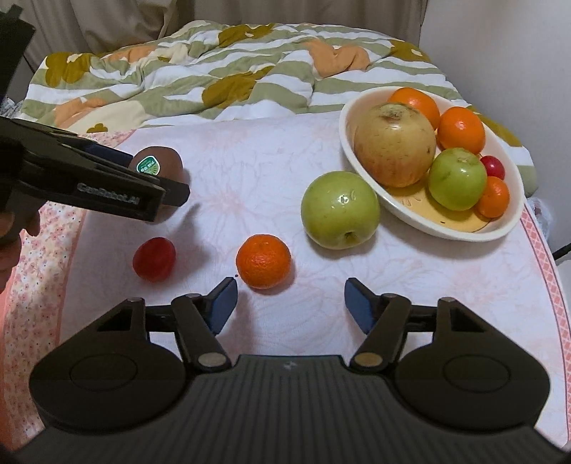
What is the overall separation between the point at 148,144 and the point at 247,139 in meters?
0.117

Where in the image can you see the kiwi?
[156,164]

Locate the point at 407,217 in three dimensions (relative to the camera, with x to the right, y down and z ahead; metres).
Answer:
(0.082, -0.002, 0.171)

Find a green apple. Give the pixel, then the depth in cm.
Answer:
(339, 210), 16.4 cm

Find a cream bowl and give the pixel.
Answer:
(460,228)

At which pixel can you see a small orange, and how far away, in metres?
(263,261), 0.161 metres

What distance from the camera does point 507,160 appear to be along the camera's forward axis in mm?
211

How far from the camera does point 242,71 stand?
2.226ft

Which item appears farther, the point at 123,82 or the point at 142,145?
the point at 123,82

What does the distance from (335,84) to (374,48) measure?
0.300 m

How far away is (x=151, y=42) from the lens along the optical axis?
0.870m

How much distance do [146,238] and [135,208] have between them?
86 millimetres

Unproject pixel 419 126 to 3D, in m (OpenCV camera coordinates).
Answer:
(0.098, -0.070, 0.176)

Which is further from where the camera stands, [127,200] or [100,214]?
[100,214]

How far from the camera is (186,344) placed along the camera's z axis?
6.3 centimetres

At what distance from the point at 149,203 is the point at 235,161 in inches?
4.79

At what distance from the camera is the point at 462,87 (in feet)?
2.604

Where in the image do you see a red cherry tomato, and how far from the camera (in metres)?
(154,254), 0.169 metres

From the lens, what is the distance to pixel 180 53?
76.8 cm

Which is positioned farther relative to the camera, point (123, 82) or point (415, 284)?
point (123, 82)

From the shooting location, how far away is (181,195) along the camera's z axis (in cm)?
17.9

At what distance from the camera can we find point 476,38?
23.95 inches
